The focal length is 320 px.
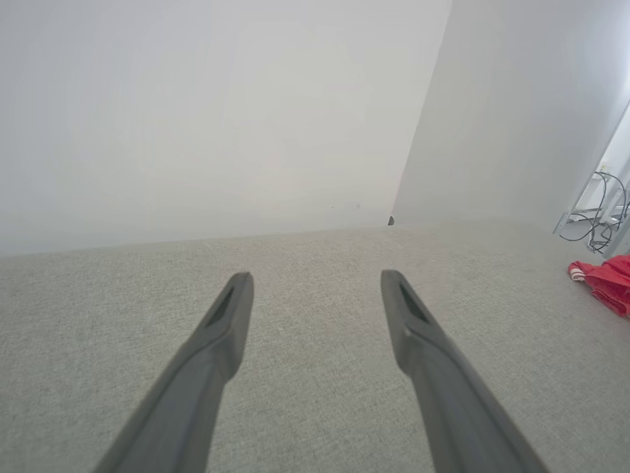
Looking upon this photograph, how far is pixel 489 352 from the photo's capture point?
0.266 meters

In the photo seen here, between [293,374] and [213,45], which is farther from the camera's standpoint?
[213,45]

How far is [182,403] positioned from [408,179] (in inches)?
30.50

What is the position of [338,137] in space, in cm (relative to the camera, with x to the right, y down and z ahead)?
(4.4, -18.6, 59.8)

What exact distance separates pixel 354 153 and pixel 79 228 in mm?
479

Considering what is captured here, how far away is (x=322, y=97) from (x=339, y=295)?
38.5cm

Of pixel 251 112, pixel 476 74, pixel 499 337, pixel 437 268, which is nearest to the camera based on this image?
pixel 499 337

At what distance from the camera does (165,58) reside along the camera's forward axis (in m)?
0.429

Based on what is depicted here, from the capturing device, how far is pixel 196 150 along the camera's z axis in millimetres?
502

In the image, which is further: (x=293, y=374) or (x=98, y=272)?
(x=98, y=272)

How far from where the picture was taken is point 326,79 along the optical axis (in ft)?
1.762

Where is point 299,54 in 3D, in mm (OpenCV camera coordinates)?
(-24, -289, 500)

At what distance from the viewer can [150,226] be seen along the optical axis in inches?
20.63

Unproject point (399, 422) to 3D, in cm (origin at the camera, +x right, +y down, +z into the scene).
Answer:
(5.3, 11.6, 20.2)

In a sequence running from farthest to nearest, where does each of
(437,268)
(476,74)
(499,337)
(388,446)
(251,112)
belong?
1. (476,74)
2. (251,112)
3. (437,268)
4. (499,337)
5. (388,446)

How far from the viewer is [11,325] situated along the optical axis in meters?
0.229

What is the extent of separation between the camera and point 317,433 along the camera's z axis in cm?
18.9

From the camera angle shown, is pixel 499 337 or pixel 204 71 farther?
pixel 204 71

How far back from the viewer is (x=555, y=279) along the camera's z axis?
40.6cm

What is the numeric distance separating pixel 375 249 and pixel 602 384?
0.242 m

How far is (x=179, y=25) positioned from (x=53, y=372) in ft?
1.394

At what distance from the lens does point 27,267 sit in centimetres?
29.5

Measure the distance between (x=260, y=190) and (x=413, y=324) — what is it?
0.527 meters
